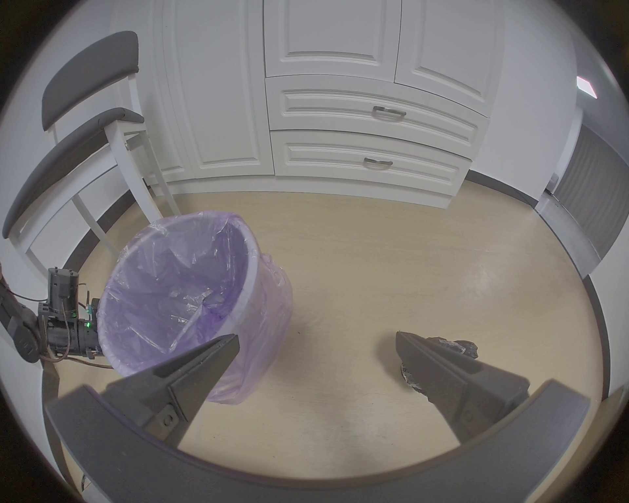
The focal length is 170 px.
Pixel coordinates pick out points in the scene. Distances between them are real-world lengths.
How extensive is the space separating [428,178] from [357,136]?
0.336 meters

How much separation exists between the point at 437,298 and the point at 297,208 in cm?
55.0

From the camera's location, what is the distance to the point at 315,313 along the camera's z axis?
37.3 cm

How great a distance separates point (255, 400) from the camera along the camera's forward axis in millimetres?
250

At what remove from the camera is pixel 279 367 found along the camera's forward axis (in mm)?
296

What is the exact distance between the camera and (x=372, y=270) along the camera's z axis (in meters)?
0.451

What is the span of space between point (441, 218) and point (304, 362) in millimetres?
747

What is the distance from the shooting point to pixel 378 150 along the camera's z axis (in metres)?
0.529

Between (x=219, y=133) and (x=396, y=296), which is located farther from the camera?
(x=219, y=133)

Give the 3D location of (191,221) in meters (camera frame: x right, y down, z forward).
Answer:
(-0.170, -0.043, 0.202)

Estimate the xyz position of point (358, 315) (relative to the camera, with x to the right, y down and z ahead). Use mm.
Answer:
(102, 146, 368)

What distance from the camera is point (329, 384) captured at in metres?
0.275

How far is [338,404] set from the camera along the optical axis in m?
0.249

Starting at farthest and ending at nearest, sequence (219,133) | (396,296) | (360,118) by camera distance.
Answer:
1. (219,133)
2. (360,118)
3. (396,296)

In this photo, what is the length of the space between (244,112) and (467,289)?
3.036 ft

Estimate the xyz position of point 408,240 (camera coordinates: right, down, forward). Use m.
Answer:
(0.318, -0.039, 0.530)

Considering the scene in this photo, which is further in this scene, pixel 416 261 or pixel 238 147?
pixel 238 147

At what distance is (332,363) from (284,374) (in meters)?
0.096

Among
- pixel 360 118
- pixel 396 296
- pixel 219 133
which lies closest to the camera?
pixel 396 296

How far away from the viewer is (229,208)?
0.643 m

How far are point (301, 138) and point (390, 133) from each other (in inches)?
11.97

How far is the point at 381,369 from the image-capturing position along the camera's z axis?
11.40 inches

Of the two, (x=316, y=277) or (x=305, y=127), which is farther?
(x=305, y=127)
